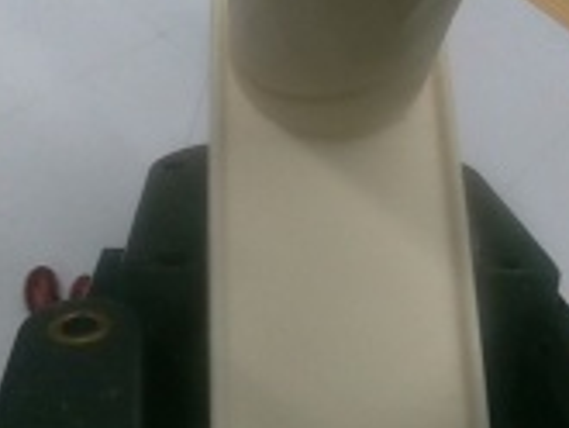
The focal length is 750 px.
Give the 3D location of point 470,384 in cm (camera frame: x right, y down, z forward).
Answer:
(1.8, 1.7, 7.6)

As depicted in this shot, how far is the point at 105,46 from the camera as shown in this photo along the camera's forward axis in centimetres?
25.0

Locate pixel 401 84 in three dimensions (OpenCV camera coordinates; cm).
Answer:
(1.4, -1.5, 8.9)

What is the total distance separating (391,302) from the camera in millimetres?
80

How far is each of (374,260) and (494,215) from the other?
2.0cm

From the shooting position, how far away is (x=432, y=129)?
9.1 cm

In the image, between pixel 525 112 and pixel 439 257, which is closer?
pixel 439 257

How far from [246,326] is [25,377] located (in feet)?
0.075

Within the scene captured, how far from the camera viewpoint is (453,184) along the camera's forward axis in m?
0.087

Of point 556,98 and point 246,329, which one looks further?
point 556,98

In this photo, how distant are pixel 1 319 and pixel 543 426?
148 millimetres

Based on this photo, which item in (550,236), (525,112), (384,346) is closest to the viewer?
(384,346)

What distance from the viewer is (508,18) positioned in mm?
319

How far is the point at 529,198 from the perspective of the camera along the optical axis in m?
0.262

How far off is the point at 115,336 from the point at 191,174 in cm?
3.4

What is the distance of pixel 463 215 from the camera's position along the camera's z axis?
0.280ft

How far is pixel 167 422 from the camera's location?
0.077 m

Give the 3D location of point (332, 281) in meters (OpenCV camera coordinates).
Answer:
(0.005, 0.007, 0.081)

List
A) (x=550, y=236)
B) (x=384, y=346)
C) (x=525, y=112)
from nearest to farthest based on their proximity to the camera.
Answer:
(x=384, y=346), (x=550, y=236), (x=525, y=112)

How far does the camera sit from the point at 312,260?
8.2 cm

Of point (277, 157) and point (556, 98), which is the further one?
point (556, 98)

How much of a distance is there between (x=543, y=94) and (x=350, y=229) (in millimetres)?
237
